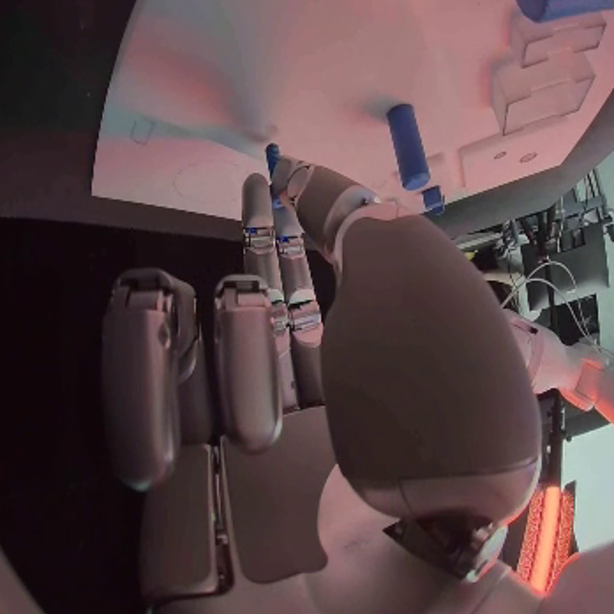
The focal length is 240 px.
### Tell me the distance from the viewpoint to point (179, 244). Use m.
0.291 meters.

### Tell me the distance between the camera and point (353, 73). Use m.
0.096 meters.

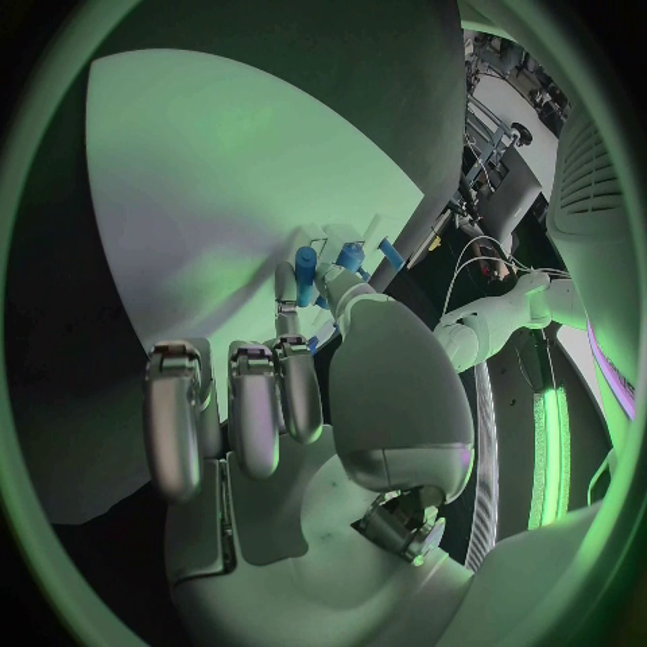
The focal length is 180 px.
### Tell me the distance from the viewpoint to point (309, 214). Use m.
0.118 meters.

### Tell me the distance between the camera and point (208, 294). Use m.
0.099 meters.

